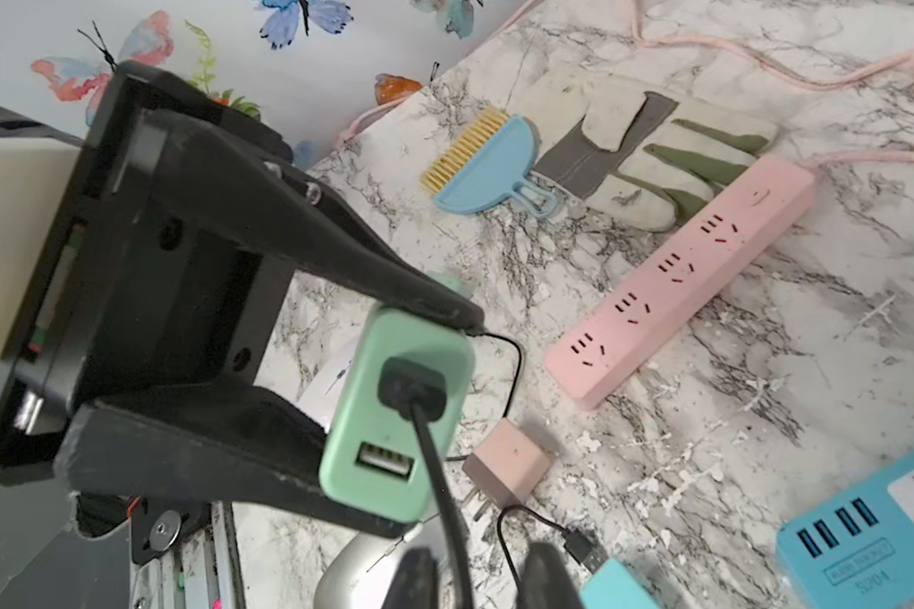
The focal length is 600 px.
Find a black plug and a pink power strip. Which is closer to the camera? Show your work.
Black plug: at (412, 389), depth: about 12.4 cm
Pink power strip: at (757, 207), depth: about 42.8 cm
Depths: 12.4 < 42.8
Answer: black plug
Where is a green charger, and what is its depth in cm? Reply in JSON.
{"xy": [370, 467], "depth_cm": 12.5}
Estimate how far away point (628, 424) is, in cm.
40.6
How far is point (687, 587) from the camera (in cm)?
34.1
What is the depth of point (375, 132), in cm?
72.3
